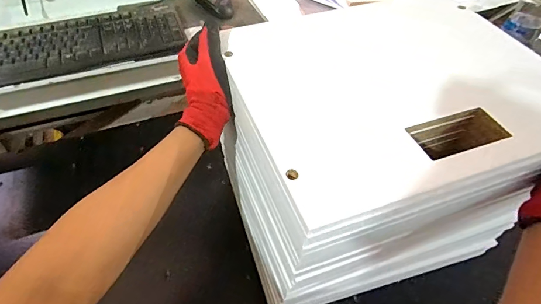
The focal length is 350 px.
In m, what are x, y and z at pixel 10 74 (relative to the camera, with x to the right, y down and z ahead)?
(-0.438, -0.129, 0.550)

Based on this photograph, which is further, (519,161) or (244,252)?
(244,252)

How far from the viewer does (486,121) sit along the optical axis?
39.8 cm

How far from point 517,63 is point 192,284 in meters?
0.574

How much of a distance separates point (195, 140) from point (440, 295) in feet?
1.528

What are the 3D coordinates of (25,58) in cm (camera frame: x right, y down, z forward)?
(-42.9, -16.4, 57.1)

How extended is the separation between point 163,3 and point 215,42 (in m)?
0.382

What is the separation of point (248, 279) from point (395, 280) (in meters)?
0.239

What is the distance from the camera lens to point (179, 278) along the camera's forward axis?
609 mm

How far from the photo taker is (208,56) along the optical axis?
420mm

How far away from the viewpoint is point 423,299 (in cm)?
60.4

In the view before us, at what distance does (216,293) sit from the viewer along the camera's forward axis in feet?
1.992

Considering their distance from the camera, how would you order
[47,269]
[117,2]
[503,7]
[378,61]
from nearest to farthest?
[47,269] < [378,61] < [117,2] < [503,7]

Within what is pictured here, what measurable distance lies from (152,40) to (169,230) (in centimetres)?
35.1

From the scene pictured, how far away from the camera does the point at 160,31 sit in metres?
0.647

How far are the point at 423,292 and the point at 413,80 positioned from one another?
36.1cm

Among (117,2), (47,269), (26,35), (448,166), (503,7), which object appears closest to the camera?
(47,269)

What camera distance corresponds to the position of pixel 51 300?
287mm

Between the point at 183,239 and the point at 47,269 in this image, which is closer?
the point at 47,269

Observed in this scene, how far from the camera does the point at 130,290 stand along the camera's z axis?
0.581 meters

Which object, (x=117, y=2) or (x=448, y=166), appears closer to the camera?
(x=448, y=166)

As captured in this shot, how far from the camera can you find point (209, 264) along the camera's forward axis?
2.051 ft

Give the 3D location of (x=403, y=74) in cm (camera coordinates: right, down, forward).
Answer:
(16.0, -9.6, 44.5)
